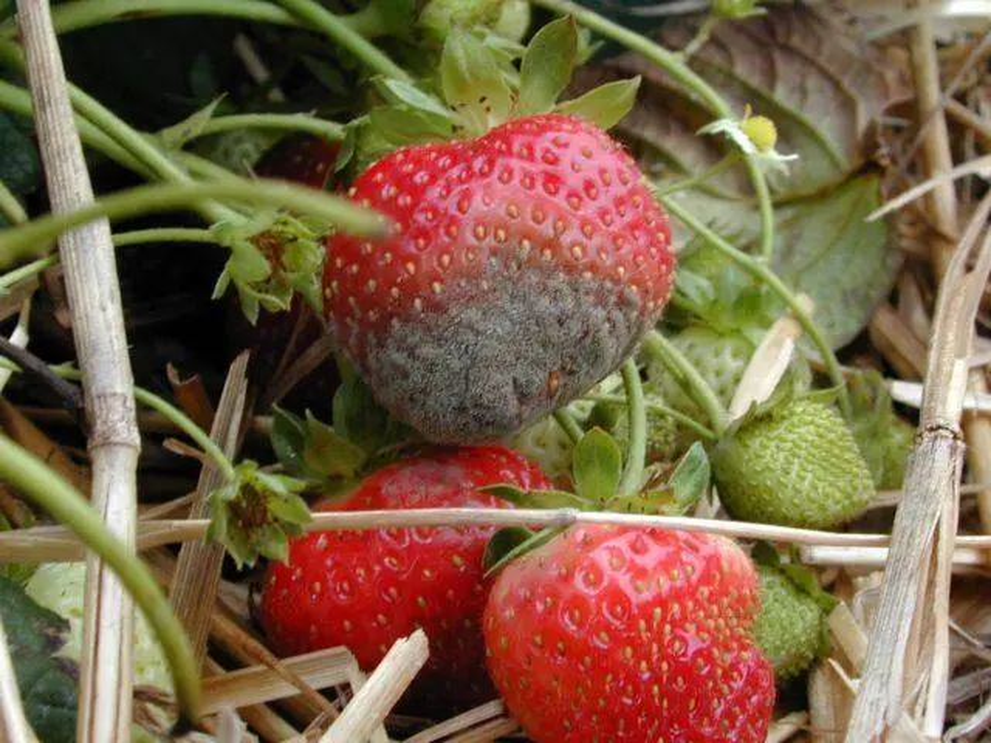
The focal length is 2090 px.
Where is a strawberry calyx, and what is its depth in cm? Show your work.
Location: (483, 90)
Endpoints: (347, 127), (638, 78)
Size in the image = √((638 − 347)² + (127 − 78)²) = 295 px
Physical size ≈ 3.4 cm
Depth = focal length × physical size / size in the image = 2090 × 3.4 / 295 = 24.1 cm
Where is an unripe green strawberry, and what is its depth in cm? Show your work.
Location: (793, 468)
Endpoints: (711, 458), (870, 477)
Size in the image = √((870 − 711)² + (477 − 458)²) = 160 px
Physical size ≈ 2.0 cm
Depth = focal length × physical size / size in the image = 2090 × 2.0 / 160 = 26.1 cm
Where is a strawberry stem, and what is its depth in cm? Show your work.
Location: (776, 290)
Endpoints: (661, 195), (852, 415)
Size in the image = √((852 − 661)² + (415 − 195)²) = 291 px
Physical size ≈ 3.9 cm
Depth = focal length × physical size / size in the image = 2090 × 3.9 / 291 = 28.0 cm
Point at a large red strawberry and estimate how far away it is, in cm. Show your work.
Location: (497, 276)
Endpoints: (358, 366), (643, 180)
Size in the image = √((643 − 358)² + (366 − 180)²) = 340 px
Physical size ≈ 3.7 cm
Depth = focal length × physical size / size in the image = 2090 × 3.7 / 340 = 22.7 cm
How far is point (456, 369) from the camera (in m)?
0.23
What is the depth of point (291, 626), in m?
0.24
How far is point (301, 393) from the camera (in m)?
0.28
